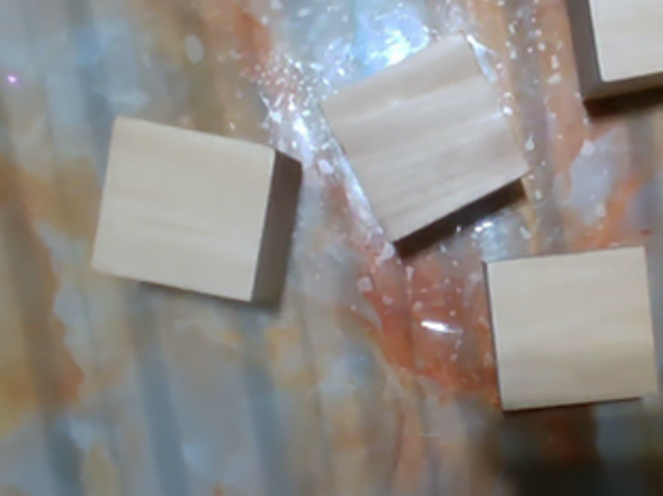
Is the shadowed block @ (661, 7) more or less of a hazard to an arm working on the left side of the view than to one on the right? less
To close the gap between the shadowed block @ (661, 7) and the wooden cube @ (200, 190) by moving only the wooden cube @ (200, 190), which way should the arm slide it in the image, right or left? right
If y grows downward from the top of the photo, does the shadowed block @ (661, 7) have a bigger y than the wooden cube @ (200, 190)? no
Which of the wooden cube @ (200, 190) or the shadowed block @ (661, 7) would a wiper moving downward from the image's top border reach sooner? the shadowed block
